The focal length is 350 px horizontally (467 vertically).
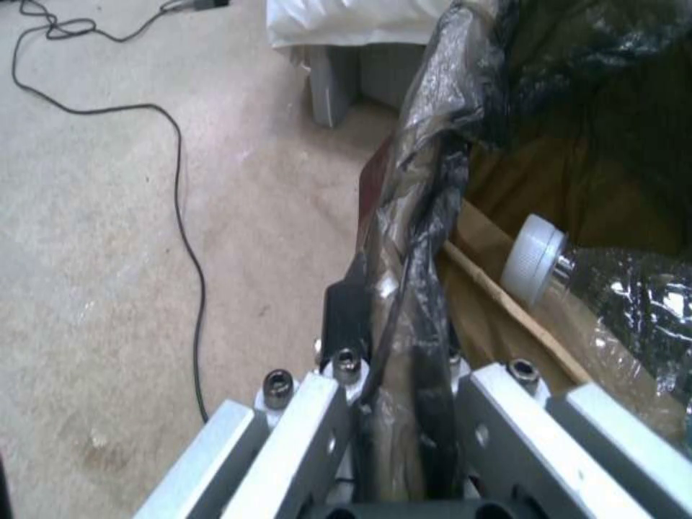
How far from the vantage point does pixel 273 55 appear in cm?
104.0

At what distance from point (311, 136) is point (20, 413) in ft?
2.099

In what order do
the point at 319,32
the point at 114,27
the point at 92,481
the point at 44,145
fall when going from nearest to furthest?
the point at 92,481 → the point at 319,32 → the point at 44,145 → the point at 114,27

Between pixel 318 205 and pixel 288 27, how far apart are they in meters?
0.268

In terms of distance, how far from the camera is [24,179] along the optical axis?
756 millimetres

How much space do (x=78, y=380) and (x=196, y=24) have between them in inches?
38.25

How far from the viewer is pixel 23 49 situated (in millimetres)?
1062

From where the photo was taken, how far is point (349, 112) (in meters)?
0.882

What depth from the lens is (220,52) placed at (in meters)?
1.056

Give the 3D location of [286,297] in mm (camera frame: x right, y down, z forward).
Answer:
(-102, 48, 609)

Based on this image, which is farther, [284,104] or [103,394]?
[284,104]

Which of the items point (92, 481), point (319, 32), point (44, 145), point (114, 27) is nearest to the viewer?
point (92, 481)

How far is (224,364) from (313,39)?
1.604ft

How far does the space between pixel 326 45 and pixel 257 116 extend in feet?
0.797

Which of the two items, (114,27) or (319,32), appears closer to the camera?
(319,32)

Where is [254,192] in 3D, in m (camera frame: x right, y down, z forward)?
(-0.192, -0.106, 0.739)

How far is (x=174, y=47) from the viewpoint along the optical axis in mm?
1080

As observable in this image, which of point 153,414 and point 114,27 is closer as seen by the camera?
point 153,414

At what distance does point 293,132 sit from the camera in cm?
84.5

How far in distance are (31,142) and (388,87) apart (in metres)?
0.855

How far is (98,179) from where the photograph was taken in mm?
759

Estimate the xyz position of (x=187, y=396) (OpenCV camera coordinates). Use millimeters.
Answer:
(-235, 153, 520)

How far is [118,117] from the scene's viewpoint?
88.4 cm
